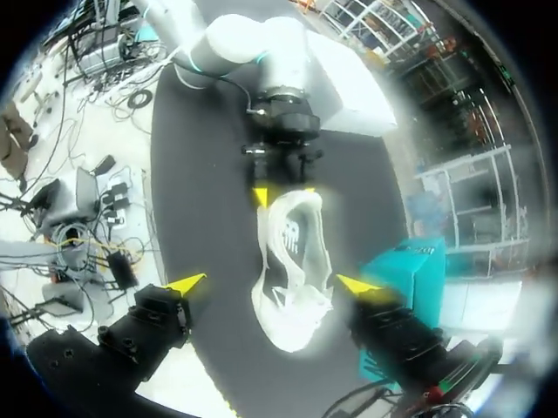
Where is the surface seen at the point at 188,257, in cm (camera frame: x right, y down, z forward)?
(-13.9, 7.6, 27.5)

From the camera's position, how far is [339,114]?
36.1 centimetres

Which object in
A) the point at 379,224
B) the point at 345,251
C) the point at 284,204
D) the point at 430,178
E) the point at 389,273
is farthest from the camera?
the point at 430,178

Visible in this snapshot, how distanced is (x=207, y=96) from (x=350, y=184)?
1.308 feet

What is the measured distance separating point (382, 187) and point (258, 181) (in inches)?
16.20

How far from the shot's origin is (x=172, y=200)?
277mm

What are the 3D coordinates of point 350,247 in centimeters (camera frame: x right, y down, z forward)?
(18.2, 8.7, 40.6)

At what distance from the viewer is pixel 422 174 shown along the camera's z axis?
2.02m

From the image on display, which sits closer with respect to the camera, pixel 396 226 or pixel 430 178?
pixel 396 226

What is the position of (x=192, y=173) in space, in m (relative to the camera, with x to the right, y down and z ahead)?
(-0.142, -0.065, 0.296)

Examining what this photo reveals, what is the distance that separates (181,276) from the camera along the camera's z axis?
265 millimetres

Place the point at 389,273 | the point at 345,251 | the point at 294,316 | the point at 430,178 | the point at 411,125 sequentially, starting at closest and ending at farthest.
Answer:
the point at 294,316 → the point at 389,273 → the point at 345,251 → the point at 430,178 → the point at 411,125

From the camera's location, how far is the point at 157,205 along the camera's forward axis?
0.27m

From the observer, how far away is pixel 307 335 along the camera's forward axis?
294 mm

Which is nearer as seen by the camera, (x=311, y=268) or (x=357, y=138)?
(x=311, y=268)

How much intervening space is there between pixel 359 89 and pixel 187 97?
1.463 feet

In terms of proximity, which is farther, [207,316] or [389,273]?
[389,273]

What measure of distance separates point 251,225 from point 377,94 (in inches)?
22.02

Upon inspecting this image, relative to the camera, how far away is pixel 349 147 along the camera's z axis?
45.9 centimetres

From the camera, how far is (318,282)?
297 millimetres

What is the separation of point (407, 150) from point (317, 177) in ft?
9.26

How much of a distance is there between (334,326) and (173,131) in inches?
21.64

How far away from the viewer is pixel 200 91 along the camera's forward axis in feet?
1.05
